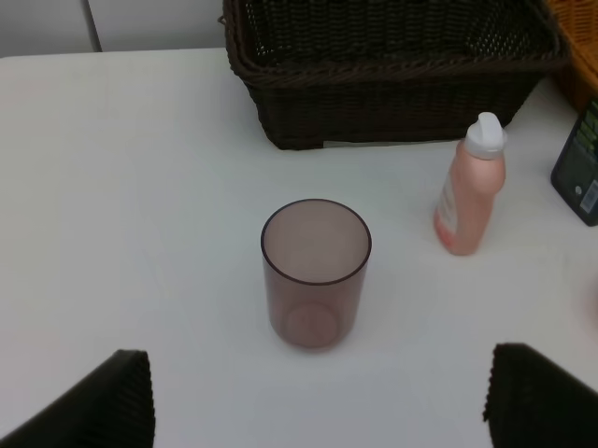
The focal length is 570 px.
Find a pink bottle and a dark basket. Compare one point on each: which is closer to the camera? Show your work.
Pink bottle: at (476, 175), depth ≈ 41.3 cm
Dark basket: at (334, 70), depth ≈ 46.8 cm
Comparison: 41.3 < 46.8
Closer: pink bottle
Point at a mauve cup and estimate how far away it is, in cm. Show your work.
Pixel: (316, 242)
Opposite edges: (293, 343), (325, 200)
Size in pixels = √((325 − 293)² + (343 − 200)²) = 147 px
Real size ≈ 10.5 cm
Depth = focal length × real size / size in pixels = 570 × 10.5 / 147 = 40.7 cm
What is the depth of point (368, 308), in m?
0.437
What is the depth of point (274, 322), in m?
0.406
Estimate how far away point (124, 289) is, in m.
0.443
